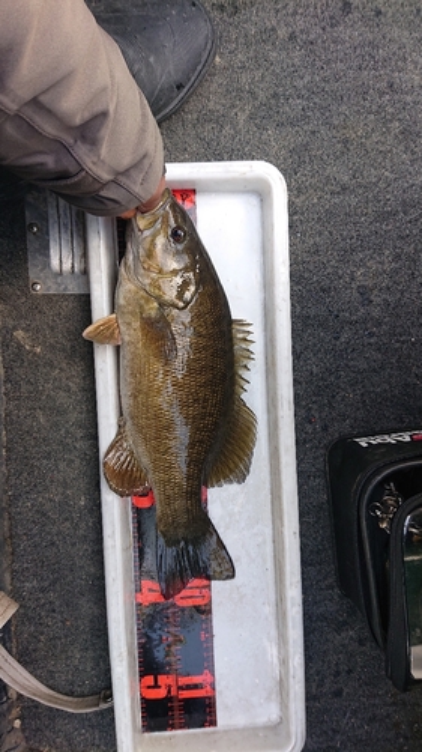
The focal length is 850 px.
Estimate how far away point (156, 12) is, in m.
0.926
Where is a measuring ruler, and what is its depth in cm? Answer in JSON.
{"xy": [173, 623], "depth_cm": 93.0}
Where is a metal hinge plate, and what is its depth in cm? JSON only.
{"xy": [56, 244], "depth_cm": 91.9}
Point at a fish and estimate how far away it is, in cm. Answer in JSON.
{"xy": [177, 390], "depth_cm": 82.3}
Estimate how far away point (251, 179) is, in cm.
89.3
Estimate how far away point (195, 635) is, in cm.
93.6
